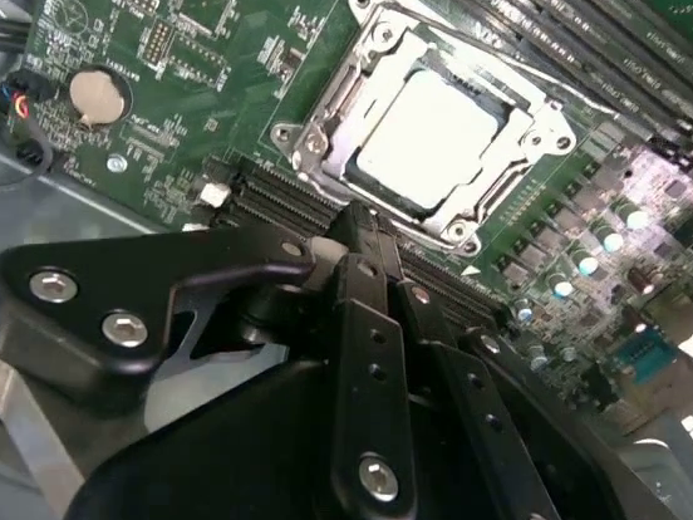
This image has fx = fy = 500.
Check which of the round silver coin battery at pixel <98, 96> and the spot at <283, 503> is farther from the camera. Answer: The round silver coin battery at pixel <98, 96>.
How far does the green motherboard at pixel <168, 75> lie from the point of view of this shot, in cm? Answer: ~18.2 cm.
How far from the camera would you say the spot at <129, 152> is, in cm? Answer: ~19.7 cm.
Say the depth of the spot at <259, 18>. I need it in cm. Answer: ~17.2 cm.
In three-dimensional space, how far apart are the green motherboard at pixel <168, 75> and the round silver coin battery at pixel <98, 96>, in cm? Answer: ~2.7 cm.
